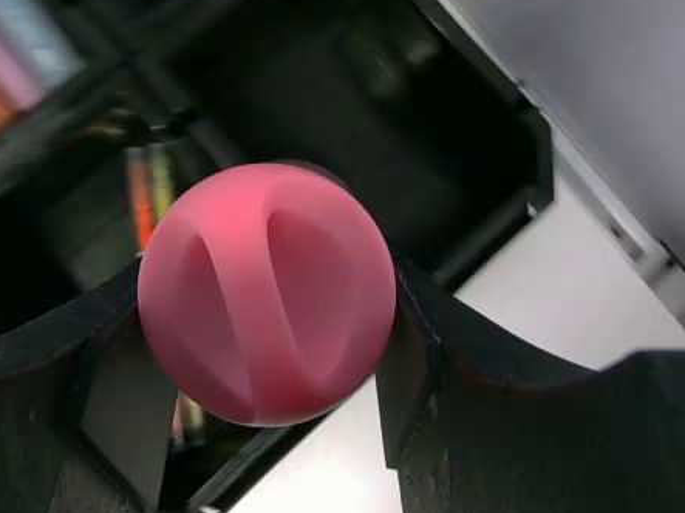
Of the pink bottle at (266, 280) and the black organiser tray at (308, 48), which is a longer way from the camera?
the black organiser tray
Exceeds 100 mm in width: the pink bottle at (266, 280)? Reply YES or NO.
NO
